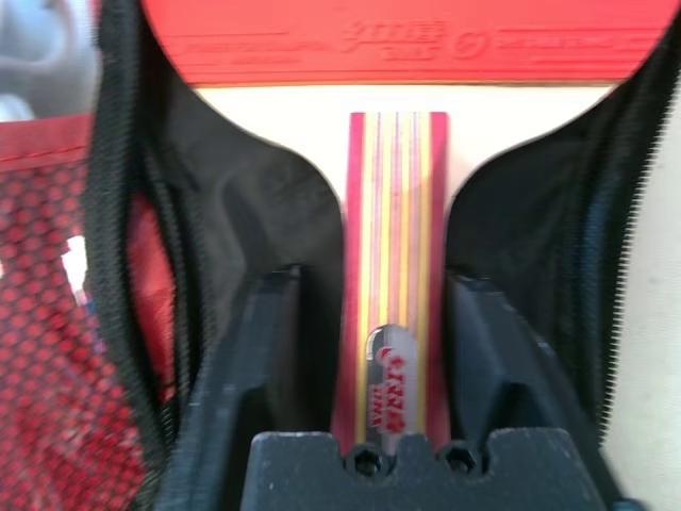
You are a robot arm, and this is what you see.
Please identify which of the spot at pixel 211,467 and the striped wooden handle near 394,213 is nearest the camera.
the spot at pixel 211,467
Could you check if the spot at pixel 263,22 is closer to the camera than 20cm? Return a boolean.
true
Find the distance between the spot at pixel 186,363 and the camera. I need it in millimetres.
approx. 117mm
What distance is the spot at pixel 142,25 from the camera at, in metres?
approx. 0.113m
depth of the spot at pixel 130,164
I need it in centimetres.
approx. 11.6cm
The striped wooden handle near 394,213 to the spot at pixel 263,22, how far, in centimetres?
approx. 5.0cm
